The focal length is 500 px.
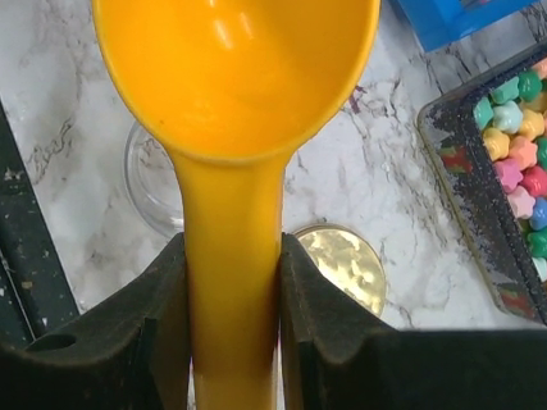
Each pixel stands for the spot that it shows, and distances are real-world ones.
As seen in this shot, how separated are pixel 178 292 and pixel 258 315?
0.025 m

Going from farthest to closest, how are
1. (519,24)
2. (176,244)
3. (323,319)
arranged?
(519,24) → (176,244) → (323,319)

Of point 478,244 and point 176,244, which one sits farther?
point 478,244

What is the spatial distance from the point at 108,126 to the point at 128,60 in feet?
0.647

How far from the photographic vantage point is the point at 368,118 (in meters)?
0.340

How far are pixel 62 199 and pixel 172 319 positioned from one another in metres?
0.216

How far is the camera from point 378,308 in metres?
0.337

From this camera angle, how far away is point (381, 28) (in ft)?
1.112

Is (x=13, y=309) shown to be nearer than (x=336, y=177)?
Yes

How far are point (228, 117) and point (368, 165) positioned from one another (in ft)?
0.808

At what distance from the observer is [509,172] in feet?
1.158

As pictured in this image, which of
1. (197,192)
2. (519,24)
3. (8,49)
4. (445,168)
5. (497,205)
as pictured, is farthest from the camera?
(519,24)

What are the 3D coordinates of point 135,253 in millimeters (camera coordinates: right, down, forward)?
(-82, 28, 298)

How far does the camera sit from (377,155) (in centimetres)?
34.3

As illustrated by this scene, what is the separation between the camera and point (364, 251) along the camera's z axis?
333 mm

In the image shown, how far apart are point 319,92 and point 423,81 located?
10.78 inches

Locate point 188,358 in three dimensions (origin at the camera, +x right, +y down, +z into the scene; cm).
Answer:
(-2.0, 3.6, 11.9)

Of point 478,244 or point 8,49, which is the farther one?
point 478,244

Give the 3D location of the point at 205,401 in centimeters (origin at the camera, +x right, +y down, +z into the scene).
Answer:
(-1.7, 5.0, 12.9)

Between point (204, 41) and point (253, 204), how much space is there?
0.039 meters

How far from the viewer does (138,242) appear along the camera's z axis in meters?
0.298

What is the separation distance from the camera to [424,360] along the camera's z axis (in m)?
0.034

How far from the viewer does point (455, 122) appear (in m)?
0.314
